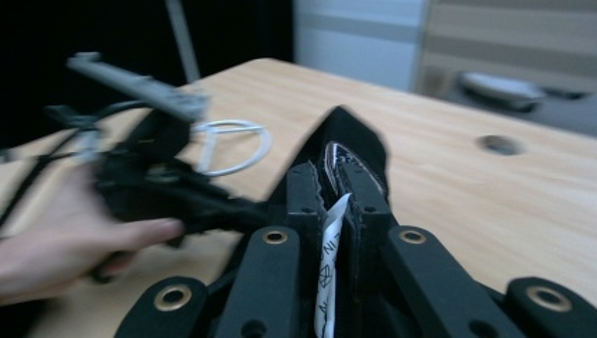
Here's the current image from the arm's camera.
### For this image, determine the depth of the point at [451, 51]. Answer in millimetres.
1278

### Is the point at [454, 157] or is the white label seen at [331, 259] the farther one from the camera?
point at [454, 157]

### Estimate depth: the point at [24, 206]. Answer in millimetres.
349

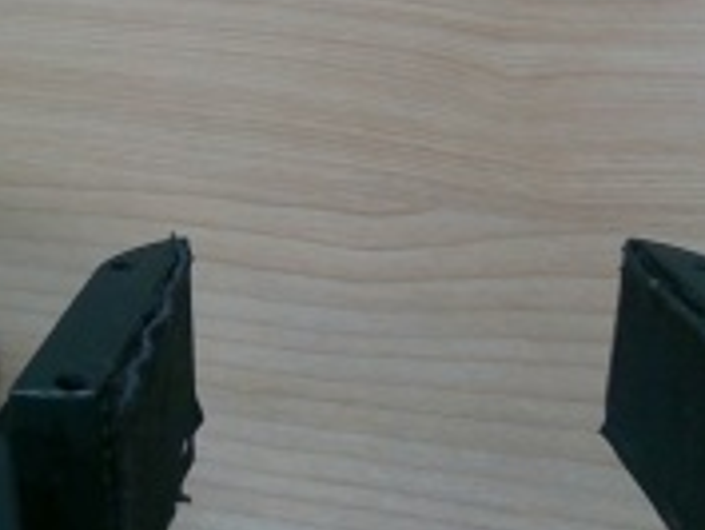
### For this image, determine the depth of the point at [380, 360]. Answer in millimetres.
173

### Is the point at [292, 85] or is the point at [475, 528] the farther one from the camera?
point at [292, 85]

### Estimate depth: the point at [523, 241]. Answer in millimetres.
188

